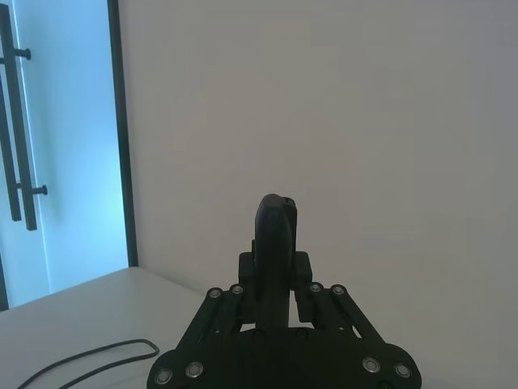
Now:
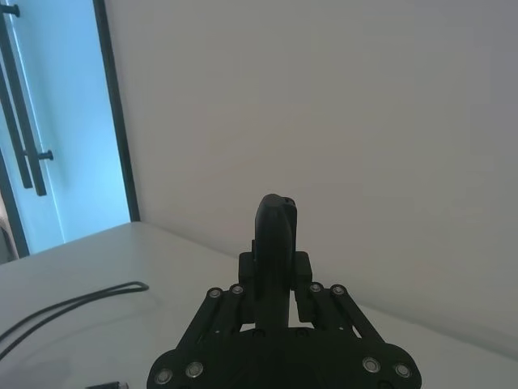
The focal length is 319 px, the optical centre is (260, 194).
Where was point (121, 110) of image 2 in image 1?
[129, 159]
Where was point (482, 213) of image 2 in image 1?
[460, 288]
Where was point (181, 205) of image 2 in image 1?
[182, 254]
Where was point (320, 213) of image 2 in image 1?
[317, 274]
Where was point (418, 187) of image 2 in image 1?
[406, 260]
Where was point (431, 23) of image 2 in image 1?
[418, 128]
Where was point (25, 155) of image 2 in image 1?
[18, 187]
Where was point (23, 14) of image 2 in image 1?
[33, 57]
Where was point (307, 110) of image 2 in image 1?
[309, 183]
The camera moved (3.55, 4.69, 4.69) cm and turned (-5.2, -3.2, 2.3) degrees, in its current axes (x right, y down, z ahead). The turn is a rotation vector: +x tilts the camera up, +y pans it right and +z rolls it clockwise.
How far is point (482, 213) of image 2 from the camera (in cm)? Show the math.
Same point in image 1: (460, 288)
Lens distortion: small
Corrected for the turn = (460, 288) rotated by (5.2, 3.2, -2.3) degrees = (484, 252)
Shift in y = 252 - 213 = 39 px
Pixels from centre = 252 - 194 = 58 px
Depth = (focal length * move down - pixels from centre * move ahead) / shift = (319 * 4.69 - 58 * 4.69) / 39 = (1496.11 - 272.02) / 39 = 1224.09 / 39 = 31.4 cm
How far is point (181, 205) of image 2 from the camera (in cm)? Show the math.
Same point in image 1: (182, 254)
Lens distortion: small
Corrected for the turn = (182, 254) rotated by (5.2, 3.2, -2.3) degrees = (203, 227)
Shift in x = 203 - 181 = 22 px
Pixels from centre = 203 - 260 = -57 px
Depth = (focal length * move right - pixels from centre * move ahead) / shift = (319 * 3.55 - (-57) * 4.69) / 22 = (1132.45 - (-267.33)) / 22 = 1399.78 / 22 = 63.6 cm
